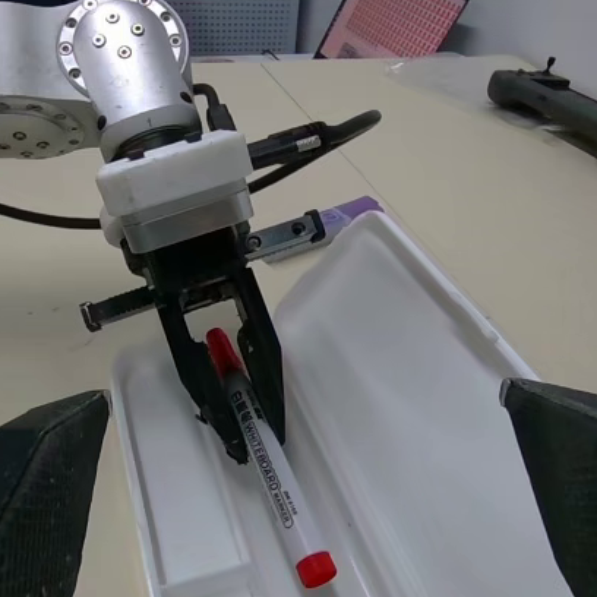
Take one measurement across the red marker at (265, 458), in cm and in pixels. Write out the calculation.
Real span: about 12.5 cm
Edges: (208, 333), (322, 584)
Apparent span = sqrt((322 - 208)^2 + (584 - 333)^2) = 276 px
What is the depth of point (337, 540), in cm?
24.1
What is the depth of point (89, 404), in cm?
9.3
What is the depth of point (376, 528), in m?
0.242
